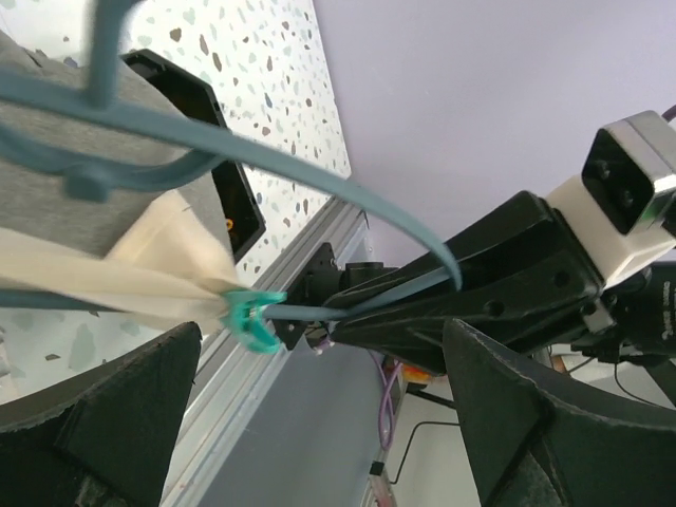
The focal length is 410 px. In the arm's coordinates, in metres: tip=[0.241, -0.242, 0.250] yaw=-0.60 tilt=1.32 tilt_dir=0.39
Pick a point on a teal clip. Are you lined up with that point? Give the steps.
Teal clip: pixel (251, 323)
Where the gripper would land, going straight down: (234, 321)
Offset right in the picture: about 0.005 m
Offset up in the picture: about 0.000 m
Picture right, in the arm's axes = (cos(yaw), sin(yaw)) = (cos(-0.60), sin(-0.60)) = (0.825, -0.565)
Picture up, in the arm's axes = (-sin(yaw), cos(yaw)) = (0.565, 0.825)
Move = offset right * picture right + offset up * picture up = 0.005 * (0.825, -0.565) + 0.000 * (0.565, 0.825) = (0.004, -0.003) m
Target = tip + move = (0.241, -0.242) + (0.004, -0.003) = (0.245, -0.245) m
Distance to move = sqrt(0.004^2 + (-0.003)^2) = 0.005 m
Lined up (within 0.02 m)? 0.005 < 0.02, so yes
